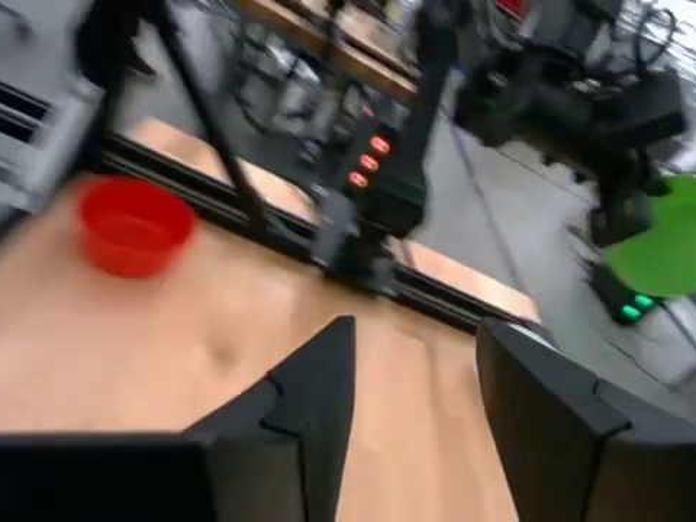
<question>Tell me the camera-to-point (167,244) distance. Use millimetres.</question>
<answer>roughly 534 mm</answer>
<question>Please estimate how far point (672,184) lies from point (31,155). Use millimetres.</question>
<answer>roughly 650 mm</answer>
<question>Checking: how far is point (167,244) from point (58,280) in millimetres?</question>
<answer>roughly 114 mm</answer>
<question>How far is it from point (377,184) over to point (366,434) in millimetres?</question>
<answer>roughly 289 mm</answer>
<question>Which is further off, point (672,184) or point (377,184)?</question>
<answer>point (377,184)</answer>
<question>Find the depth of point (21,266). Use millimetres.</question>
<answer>roughly 443 mm</answer>
